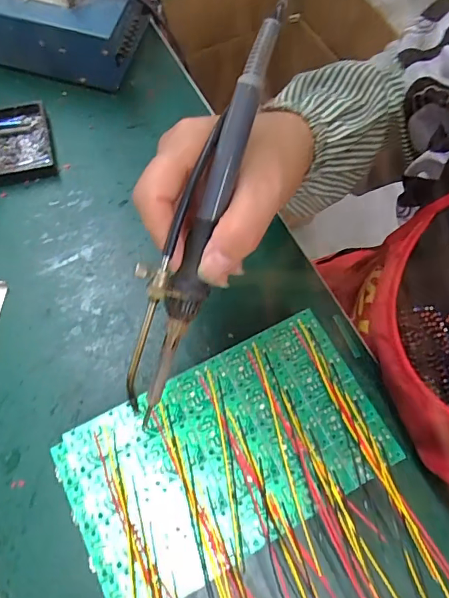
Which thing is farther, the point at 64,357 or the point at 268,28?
the point at 64,357

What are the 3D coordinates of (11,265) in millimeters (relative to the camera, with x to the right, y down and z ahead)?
(-176, -28, 362)

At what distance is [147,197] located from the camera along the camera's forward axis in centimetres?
21.1

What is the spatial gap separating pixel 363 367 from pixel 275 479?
125 millimetres

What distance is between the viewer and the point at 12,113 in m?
0.40

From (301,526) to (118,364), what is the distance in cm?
16.0

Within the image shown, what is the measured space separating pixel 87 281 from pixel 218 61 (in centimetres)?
73.2

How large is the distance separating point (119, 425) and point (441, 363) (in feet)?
0.65

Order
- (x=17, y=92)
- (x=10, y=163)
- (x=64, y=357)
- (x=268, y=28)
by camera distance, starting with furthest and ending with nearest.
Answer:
1. (x=17, y=92)
2. (x=10, y=163)
3. (x=64, y=357)
4. (x=268, y=28)

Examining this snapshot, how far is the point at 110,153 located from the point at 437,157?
273 millimetres

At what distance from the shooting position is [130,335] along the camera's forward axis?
35.5 cm

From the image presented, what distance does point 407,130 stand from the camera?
0.33 m

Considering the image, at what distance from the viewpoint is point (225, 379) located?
0.975 feet

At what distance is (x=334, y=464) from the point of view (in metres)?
0.29

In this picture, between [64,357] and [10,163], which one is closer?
[64,357]

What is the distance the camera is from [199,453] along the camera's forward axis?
282 mm

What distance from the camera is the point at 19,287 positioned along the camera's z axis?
358 mm

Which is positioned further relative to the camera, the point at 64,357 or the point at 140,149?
the point at 140,149

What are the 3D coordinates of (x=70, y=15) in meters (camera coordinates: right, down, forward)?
(-0.137, -0.252, 0.372)

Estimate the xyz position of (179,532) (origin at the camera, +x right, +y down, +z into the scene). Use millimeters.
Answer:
(-26, 128, 268)

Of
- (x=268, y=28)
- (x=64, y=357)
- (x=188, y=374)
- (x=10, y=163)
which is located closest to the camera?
(x=268, y=28)

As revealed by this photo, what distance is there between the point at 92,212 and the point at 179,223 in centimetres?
19.6

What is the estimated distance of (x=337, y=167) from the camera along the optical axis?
0.931ft
